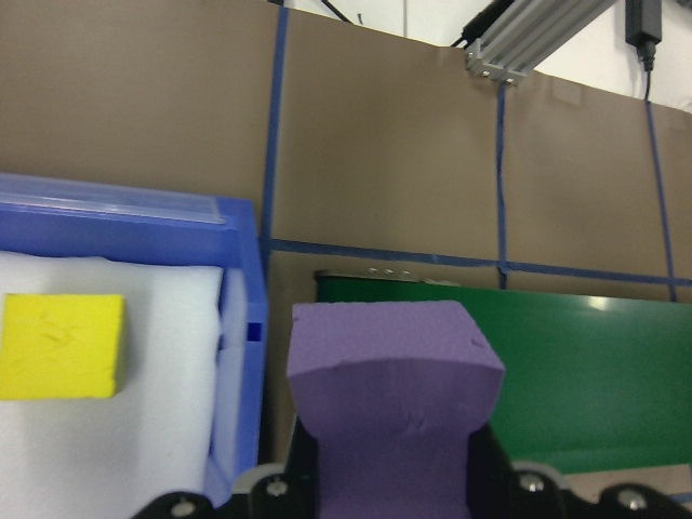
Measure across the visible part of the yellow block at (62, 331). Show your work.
Physical size ≈ 5.8 cm
Endpoints: (62, 295), (62, 397)
Size in pixels = 397 - 295 = 102 px
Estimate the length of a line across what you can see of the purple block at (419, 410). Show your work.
Physical size ≈ 5.3 cm
Endpoints: (297, 410), (491, 410)
Size in pixels = 491 - 297 = 194 px
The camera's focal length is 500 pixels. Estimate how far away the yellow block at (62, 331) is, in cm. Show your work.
Distance from the camera = focal length × physical size / size in pixels = 500 × 5.8 / 102 = 28.4 cm
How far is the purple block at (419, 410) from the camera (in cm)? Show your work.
Distance from the camera = focal length × physical size / size in pixels = 500 × 5.3 / 194 = 13.7 cm
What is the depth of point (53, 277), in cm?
34.5
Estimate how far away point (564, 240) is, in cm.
53.9
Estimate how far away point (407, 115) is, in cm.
50.4
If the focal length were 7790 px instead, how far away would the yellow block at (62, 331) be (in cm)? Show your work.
Distance from the camera = focal length × physical size / size in pixels = 7790 × 5.8 / 102 = 443.0 cm
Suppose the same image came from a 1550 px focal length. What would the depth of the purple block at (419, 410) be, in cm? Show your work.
Distance from the camera = focal length × physical size / size in pixels = 1550 × 5.3 / 194 = 42.3 cm
